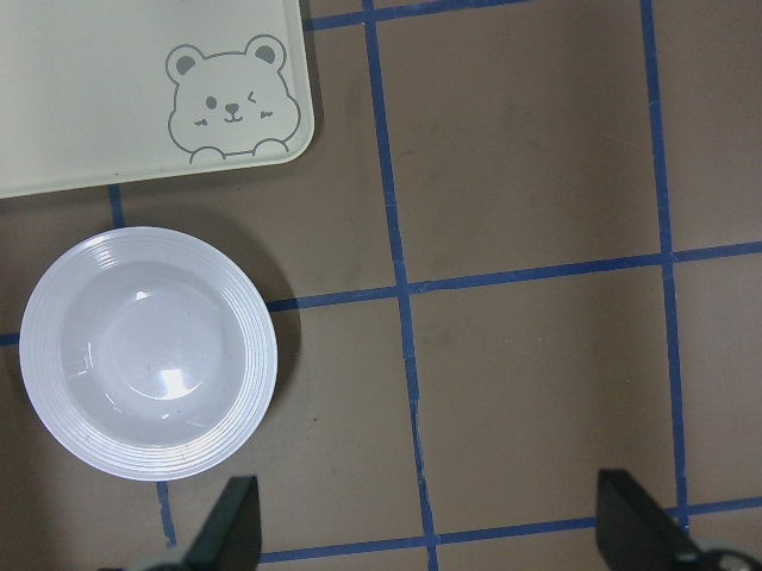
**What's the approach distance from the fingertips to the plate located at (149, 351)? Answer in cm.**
Still 33.6 cm.

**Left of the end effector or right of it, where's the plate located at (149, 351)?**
That's left.

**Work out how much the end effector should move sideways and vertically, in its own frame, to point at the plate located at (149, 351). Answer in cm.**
You'd move 22.4 cm left and 3.9 cm down.

